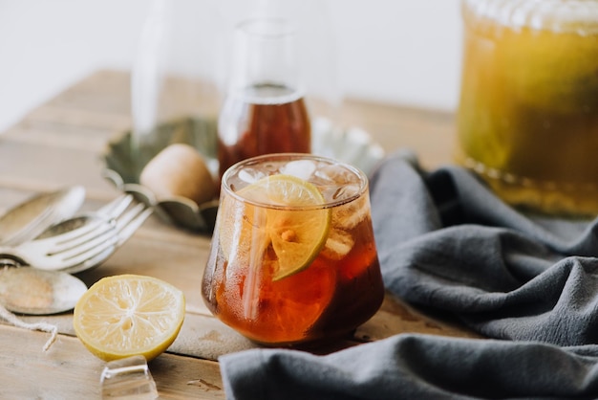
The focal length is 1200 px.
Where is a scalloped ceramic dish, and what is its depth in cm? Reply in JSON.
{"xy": [206, 146], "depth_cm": 83.3}
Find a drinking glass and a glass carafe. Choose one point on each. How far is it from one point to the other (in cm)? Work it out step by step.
Drinking glass: at (293, 251), depth ≈ 59.9 cm
Glass carafe: at (264, 94), depth ≈ 75.0 cm
Offset in the image plane ≈ 9.3 cm
Depth offset = 75.0 − 59.9 = 15.1 cm
Total distance = √(offset in the image plane² + depth offset²) = √(9.3² + 15.1²) = 17.7 cm
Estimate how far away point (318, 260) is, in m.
0.60
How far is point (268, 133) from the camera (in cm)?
74.4
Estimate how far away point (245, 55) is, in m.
0.76
